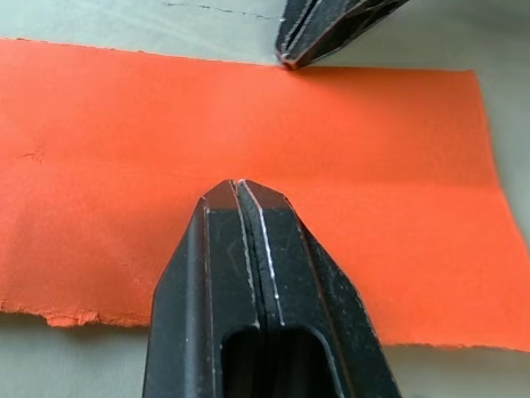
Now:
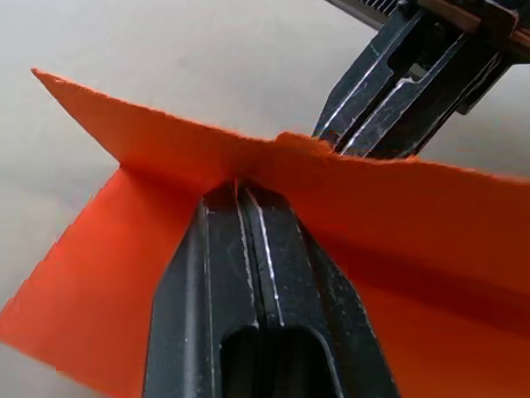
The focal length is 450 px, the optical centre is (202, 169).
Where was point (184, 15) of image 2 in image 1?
out of view
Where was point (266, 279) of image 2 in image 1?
on the gripper
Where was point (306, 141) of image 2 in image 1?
moved
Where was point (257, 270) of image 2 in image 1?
on the gripper
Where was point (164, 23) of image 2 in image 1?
out of view
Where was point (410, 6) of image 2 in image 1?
out of view
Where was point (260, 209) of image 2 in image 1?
on the gripper
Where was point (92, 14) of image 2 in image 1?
out of view
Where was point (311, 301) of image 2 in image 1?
on the gripper
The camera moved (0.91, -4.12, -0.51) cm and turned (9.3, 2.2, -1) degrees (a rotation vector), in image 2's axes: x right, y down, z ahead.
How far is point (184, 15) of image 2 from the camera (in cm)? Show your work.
In image 1: out of view, so can't triangulate
Depth by eye ≈ 21.7 cm
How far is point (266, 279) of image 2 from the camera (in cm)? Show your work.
In image 1: it moves with the camera, so can't triangulate
Depth by eye ≈ 6.4 cm
